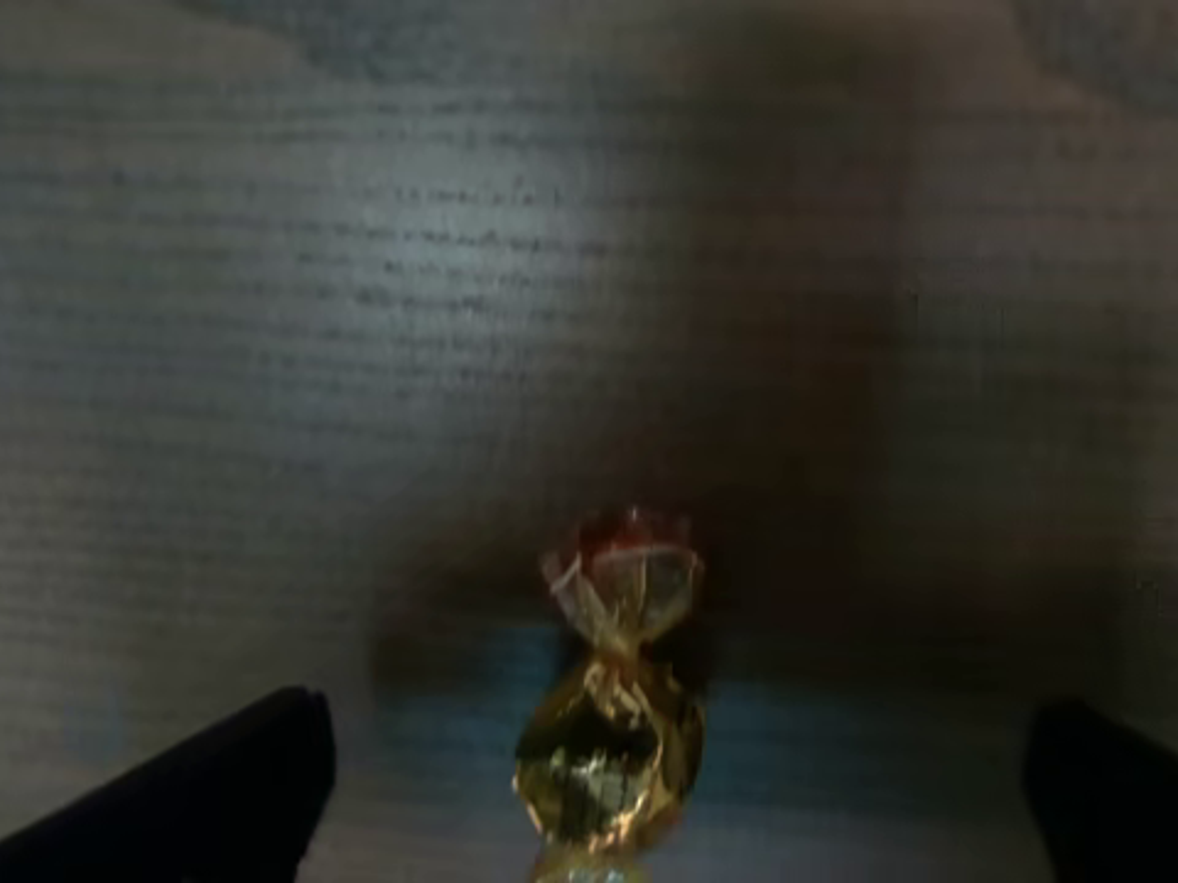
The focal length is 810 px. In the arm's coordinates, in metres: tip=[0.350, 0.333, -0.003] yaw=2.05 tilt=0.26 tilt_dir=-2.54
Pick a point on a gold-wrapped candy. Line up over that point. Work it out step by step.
Gold-wrapped candy: at (612, 732)
Where the gripper would land: (690, 695)
Gap right in the image: about -0.009 m
Gap up in the image: about -0.001 m
Image right, in the arm's axes = (cos(yaw), sin(yaw)) = (cos(2.05), sin(2.05)) = (-0.461, 0.887)
Image up, in the arm's axes = (-sin(yaw), cos(yaw)) = (-0.887, -0.461)
Move = gap right * image right + gap up * image up = -0.009 * (-0.461, 0.887) + (-0.001) * (-0.887, -0.461) = (0.005, -0.008) m
Target = tip + move = (0.350, 0.333) + (0.005, -0.008) = (0.355, 0.325) m
Distance to move = sqrt(0.005^2 + (-0.008)^2) = 0.009 m
Lined up before the move (within 0.02 m)? 0.009 < 0.02, so yes
